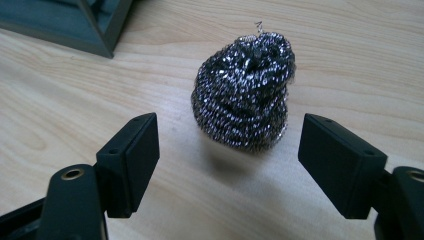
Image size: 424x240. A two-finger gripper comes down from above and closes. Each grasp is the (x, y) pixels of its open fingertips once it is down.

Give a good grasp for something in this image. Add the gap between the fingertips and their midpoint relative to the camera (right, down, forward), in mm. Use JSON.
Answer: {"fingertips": [[176, 98], [306, 115]], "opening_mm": 75, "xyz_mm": [16, -8, 125]}

